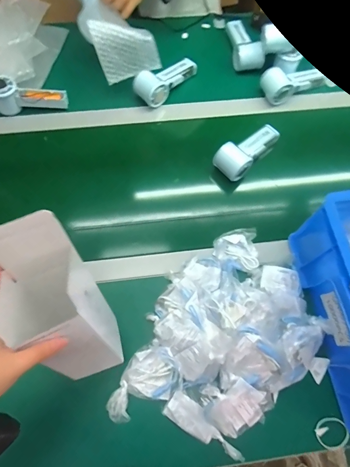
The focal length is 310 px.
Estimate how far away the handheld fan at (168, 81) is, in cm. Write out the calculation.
Endpoints: (142, 99), (187, 58)
Physical size ≈ 14.0 cm
Size in pixels = √((187 - 142)² + (99 - 58)²) = 61 px
Distance from the camera = focal length × physical size / size in pixels = 310 × 14.0 / 61 = 71.1 cm
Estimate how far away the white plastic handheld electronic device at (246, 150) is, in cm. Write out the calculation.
Endpoints: (221, 172), (270, 125)
Physical size ≈ 14.2 cm
Size in pixels = √((270 - 221)² + (172 - 125)²) = 68 px
Distance from the camera = focal length × physical size / size in pixels = 310 × 14.2 / 68 = 64.7 cm
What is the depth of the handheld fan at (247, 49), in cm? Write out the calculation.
Endpoints: (240, 20), (250, 70)
Physical size ≈ 12.5 cm
Size in pixels = √((250 - 240)² + (70 - 20)²) = 51 px
Distance from the camera = focal length × physical size / size in pixels = 310 × 12.5 / 51 = 76.0 cm
